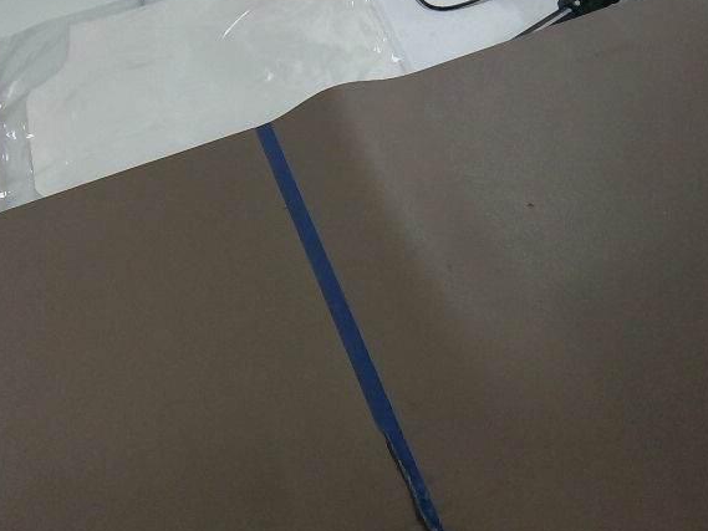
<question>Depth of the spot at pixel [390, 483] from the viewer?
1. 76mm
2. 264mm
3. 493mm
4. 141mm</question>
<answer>2.</answer>
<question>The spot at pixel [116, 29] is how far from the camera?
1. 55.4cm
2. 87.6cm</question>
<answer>1.</answer>
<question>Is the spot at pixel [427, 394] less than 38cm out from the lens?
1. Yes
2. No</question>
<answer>1.</answer>
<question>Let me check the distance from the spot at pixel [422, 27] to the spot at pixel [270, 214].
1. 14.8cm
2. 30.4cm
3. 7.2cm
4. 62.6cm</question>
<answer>2.</answer>
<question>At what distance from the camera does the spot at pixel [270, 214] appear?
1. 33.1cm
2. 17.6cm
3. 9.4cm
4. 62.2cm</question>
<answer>1.</answer>
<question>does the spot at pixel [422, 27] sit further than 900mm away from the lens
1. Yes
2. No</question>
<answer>2.</answer>
